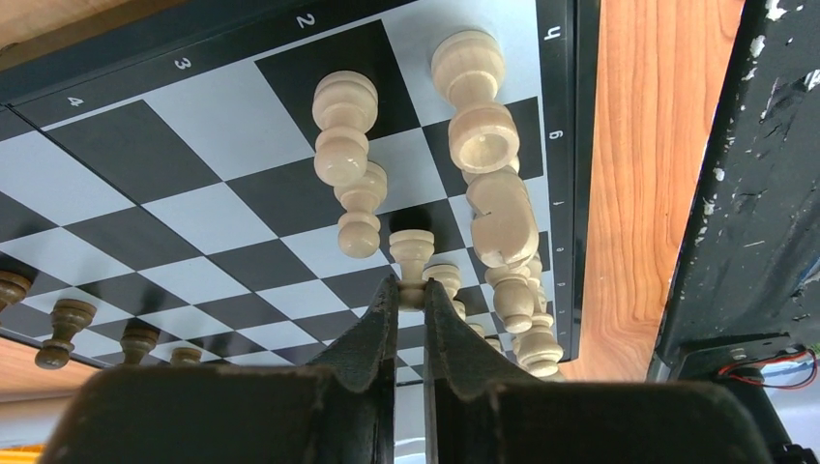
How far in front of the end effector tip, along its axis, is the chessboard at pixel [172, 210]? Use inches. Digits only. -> 0.5
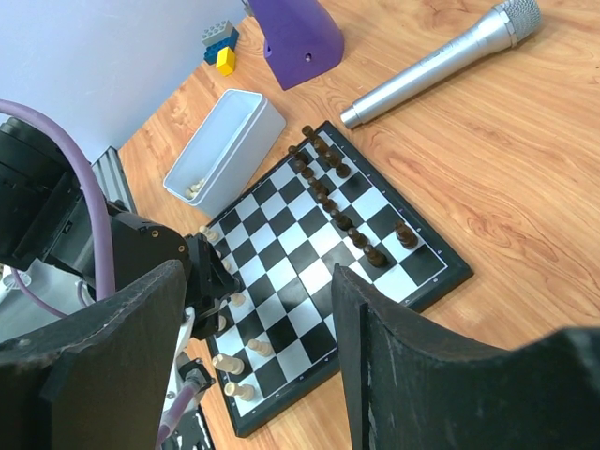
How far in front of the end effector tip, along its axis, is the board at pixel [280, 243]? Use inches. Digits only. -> 8.4
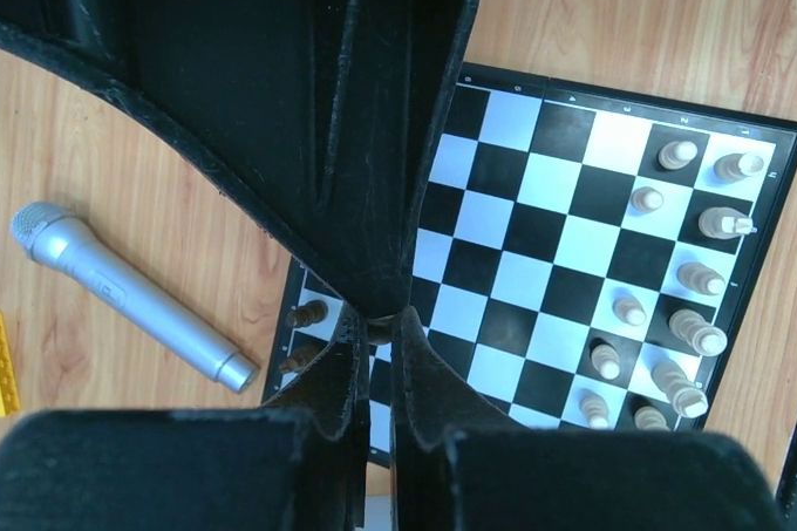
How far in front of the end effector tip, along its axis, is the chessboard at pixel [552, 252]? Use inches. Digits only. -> 4.7
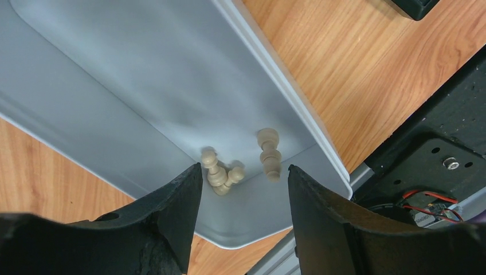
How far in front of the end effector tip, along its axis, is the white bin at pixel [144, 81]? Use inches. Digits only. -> 1.8
